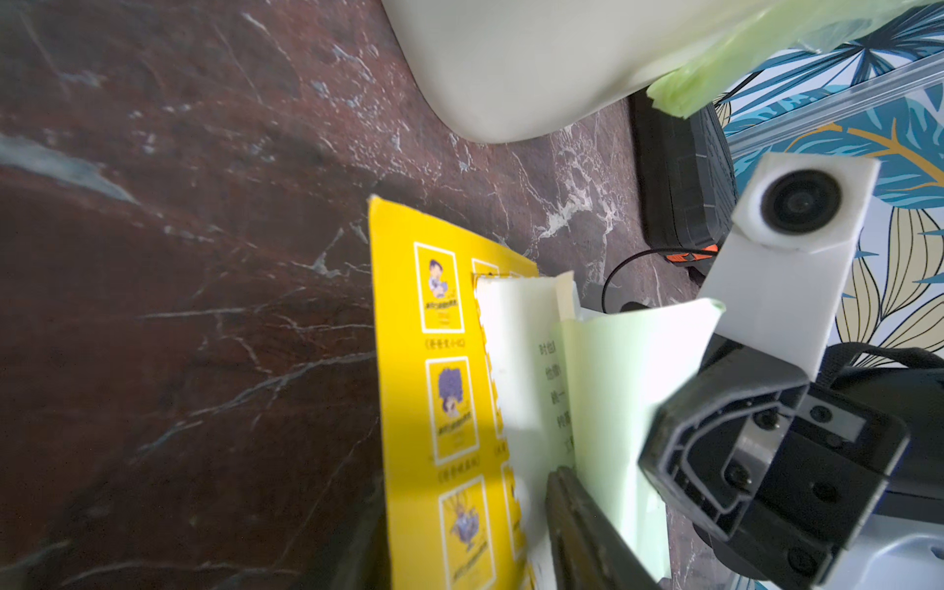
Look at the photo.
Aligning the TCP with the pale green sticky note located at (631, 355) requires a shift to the right.
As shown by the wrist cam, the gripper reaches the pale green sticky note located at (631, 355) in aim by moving up.
